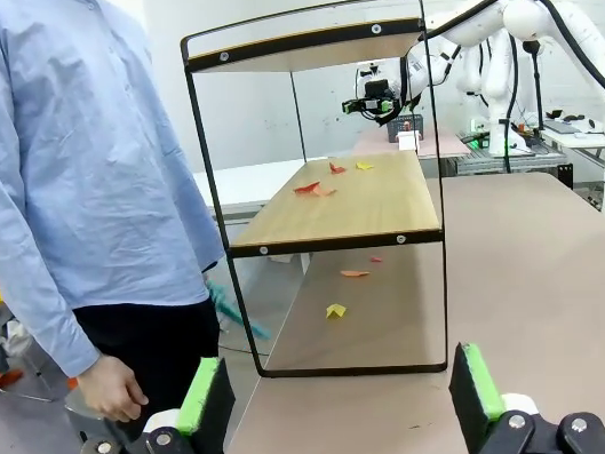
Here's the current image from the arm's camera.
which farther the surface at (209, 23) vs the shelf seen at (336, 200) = the surface at (209, 23)
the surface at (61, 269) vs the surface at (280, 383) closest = the surface at (280, 383)
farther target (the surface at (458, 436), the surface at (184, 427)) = the surface at (458, 436)
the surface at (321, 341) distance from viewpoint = 0.488 m
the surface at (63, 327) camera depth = 0.457 m
